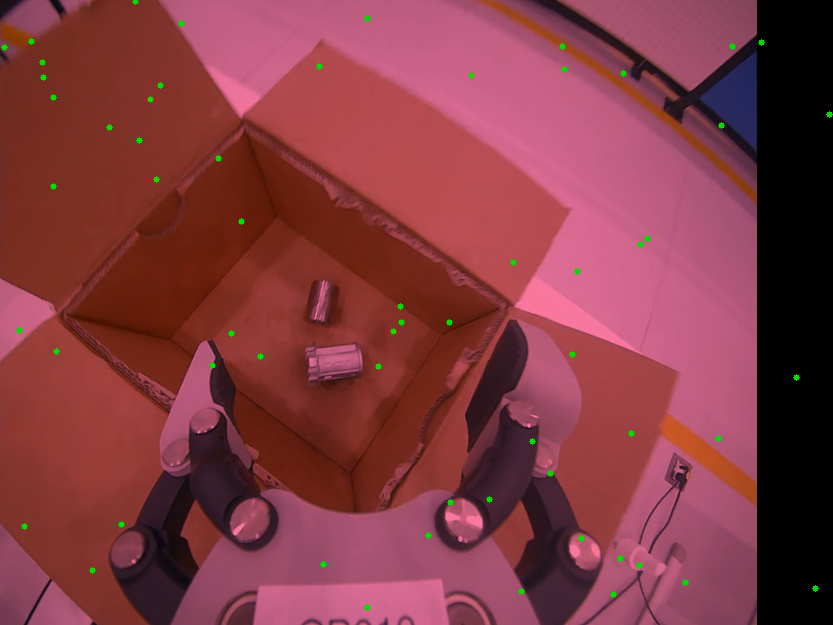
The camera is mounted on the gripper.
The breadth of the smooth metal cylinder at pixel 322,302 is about 4 centimeters.
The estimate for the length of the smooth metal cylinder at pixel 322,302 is 6 centimeters.
